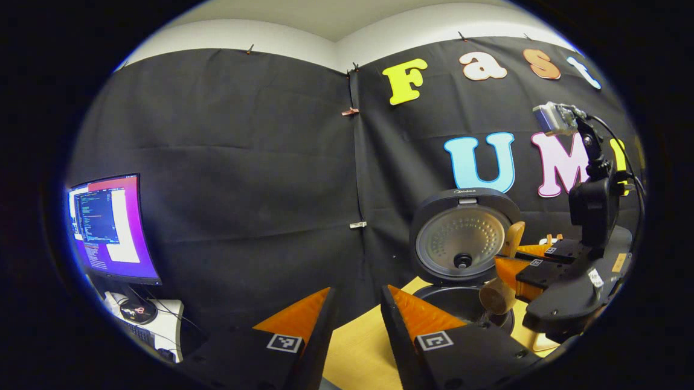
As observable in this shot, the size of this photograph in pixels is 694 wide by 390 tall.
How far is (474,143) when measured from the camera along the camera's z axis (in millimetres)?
700

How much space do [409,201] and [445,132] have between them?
16.96 inches

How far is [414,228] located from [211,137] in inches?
30.22

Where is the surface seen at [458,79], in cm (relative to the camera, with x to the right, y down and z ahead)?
(55.5, -67.3, 68.5)

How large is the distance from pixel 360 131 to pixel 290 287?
104.1 cm

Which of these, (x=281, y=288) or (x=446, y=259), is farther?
(x=281, y=288)

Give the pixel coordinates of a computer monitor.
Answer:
[111, 229]

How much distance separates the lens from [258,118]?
28.59 inches

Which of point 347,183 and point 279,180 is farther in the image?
point 347,183

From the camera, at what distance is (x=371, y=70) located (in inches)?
40.56

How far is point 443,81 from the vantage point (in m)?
0.746

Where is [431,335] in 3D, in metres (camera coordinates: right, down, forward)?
(0.037, 0.072, 0.058)

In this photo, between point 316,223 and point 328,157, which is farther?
point 328,157

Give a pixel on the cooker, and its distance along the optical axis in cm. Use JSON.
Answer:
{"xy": [461, 298], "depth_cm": 34.7}

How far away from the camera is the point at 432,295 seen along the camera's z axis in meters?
0.388

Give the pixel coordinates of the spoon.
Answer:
(496,296)

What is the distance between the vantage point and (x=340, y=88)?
110.2 centimetres

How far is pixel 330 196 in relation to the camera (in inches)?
38.03

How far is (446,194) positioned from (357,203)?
785mm

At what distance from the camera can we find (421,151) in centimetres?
88.5
